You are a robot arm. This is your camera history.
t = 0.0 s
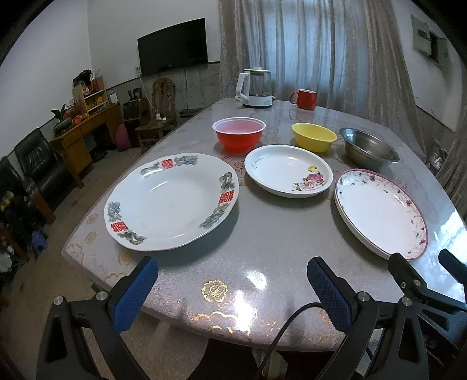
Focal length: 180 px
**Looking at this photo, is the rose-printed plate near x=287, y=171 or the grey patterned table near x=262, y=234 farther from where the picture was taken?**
the rose-printed plate

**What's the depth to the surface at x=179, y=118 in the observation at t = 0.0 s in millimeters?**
2147 mm

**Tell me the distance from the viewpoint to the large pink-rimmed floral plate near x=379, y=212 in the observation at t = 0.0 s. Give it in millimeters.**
229 mm

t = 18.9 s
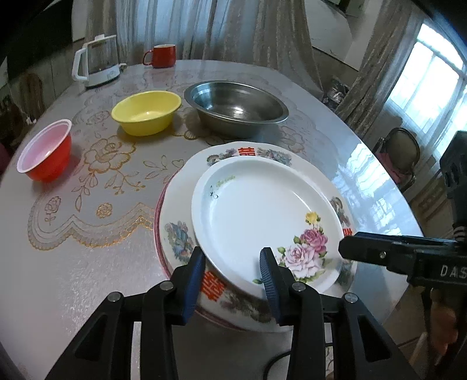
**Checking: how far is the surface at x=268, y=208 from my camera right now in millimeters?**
175 mm

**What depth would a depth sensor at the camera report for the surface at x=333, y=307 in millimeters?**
63 mm

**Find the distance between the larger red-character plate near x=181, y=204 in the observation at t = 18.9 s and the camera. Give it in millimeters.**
145 mm

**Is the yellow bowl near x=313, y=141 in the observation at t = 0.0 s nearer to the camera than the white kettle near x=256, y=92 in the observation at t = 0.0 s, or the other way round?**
the yellow bowl

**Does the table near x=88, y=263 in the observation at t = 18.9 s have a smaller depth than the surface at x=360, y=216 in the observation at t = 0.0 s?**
yes

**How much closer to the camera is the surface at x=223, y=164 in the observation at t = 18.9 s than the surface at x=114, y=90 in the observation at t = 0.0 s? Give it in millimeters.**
1810 mm

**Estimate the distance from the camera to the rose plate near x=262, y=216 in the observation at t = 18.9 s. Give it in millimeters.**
169 mm

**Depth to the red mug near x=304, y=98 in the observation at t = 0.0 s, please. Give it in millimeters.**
651 mm

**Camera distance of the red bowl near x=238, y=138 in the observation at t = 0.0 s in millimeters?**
334 mm

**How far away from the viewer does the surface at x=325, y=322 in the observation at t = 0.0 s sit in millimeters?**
136 mm

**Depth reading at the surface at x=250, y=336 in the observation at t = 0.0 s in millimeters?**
136 mm

